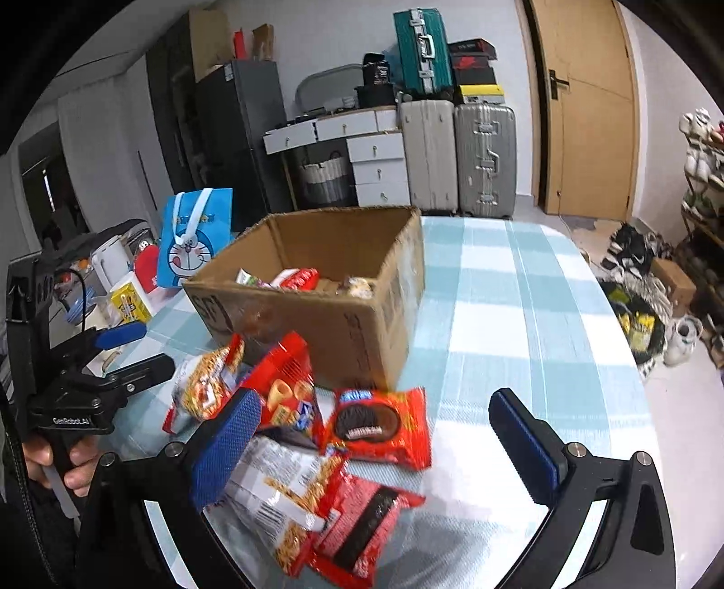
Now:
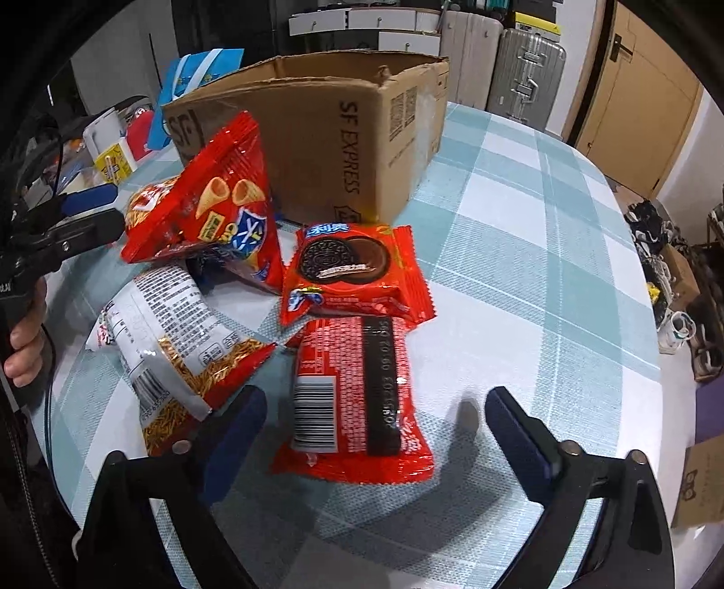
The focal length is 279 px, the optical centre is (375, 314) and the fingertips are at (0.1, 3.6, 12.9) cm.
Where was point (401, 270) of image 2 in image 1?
[408, 431]
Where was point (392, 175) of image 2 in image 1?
[394, 352]
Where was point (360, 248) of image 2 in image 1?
[379, 413]
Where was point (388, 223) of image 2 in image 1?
[396, 383]
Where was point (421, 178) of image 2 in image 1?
[415, 322]
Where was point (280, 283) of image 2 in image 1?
[320, 440]
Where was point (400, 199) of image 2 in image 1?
[401, 355]
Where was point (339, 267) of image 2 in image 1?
[362, 428]
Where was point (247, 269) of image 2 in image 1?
[301, 437]
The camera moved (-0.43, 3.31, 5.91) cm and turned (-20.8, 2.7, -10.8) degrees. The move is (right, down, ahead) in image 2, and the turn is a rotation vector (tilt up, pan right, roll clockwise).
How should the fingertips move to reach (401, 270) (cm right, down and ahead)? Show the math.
Same point in image 1: (408, 431)
Lens distortion: too large to triangulate
Depth by eye ≈ 14.6 cm
Right of the camera = (x - centre x) · depth / focal length = (401 - 375) · 14.6 / 279 = 1.4 cm
Down from the camera = (y - centre y) · depth / focal length = (270 - 314) · 14.6 / 279 = -2.3 cm
From the fingertips = (right, down, depth) - fingertips = (1.4, -2.3, 14.6) - (0.1, 3.6, 12.9) = (1.3, -5.9, 1.7) cm
Would the fingertips close on that exact spot? no
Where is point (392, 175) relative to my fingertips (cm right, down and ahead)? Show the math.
Same point in image 1: (394, 352)
Lens distortion: too large to triangulate
Depth by eye ≈ 14.9 cm
Right of the camera ≈ 1.0 cm
Down from the camera ≈ -8.2 cm
From the fingertips = (right, down, depth) - fingertips = (1.0, -8.2, 14.9) - (0.1, 3.6, 12.9) = (0.9, -11.8, 2.0) cm
Would the fingertips close on that exact spot? no
